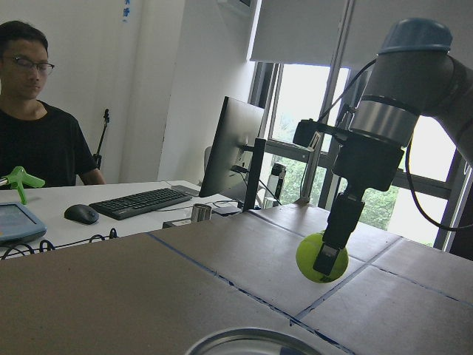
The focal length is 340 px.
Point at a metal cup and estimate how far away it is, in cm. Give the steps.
Pixel: (201, 211)
Edges: (191, 212), (210, 214)
Span in the image = sqrt((210 - 191)^2 + (214 - 212)^2) = 19 px
True span ≈ 5.4 cm
Depth = focal length * true span / span in the image = 340 * 5.4 / 19 = 96.6 cm
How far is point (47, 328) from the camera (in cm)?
43.2
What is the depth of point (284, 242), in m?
0.911
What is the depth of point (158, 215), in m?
1.224
